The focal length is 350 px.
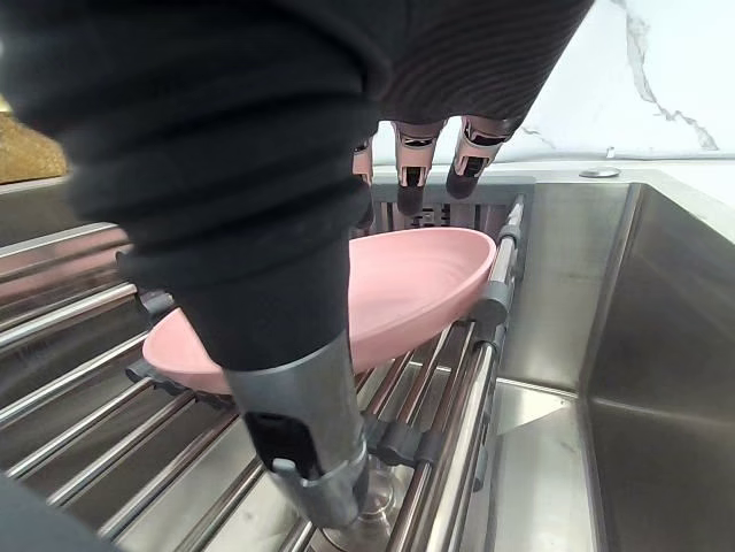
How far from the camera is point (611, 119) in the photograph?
35.3 centimetres

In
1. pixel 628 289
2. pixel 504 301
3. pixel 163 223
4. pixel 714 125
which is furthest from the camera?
pixel 714 125

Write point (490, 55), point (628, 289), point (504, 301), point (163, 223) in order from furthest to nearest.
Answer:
point (628, 289), point (504, 301), point (490, 55), point (163, 223)

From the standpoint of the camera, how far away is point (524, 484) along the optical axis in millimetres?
264

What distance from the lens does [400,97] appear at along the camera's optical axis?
0.08m

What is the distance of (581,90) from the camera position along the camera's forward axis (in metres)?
0.35

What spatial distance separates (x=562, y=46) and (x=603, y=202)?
0.756 feet

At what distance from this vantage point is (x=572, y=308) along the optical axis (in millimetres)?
292

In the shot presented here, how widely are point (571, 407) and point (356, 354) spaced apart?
276mm

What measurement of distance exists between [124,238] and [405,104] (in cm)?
22.4

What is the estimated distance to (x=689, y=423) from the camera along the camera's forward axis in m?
0.16

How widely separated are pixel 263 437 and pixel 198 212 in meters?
0.04

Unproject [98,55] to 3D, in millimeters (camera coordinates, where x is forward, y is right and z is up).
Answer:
(35, -27, 24)

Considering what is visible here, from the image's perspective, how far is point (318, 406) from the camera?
0.06 meters

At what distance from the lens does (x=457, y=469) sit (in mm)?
87

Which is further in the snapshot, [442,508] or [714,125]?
[714,125]

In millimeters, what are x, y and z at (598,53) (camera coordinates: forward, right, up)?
(340, 236, 233)

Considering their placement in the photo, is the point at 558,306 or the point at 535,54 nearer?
the point at 535,54

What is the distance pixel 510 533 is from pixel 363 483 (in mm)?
221

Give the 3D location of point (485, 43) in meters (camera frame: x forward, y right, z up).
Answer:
(0.065, 0.024, 0.046)

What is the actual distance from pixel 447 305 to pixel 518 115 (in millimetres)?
69

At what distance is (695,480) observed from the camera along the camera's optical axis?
0.15 meters
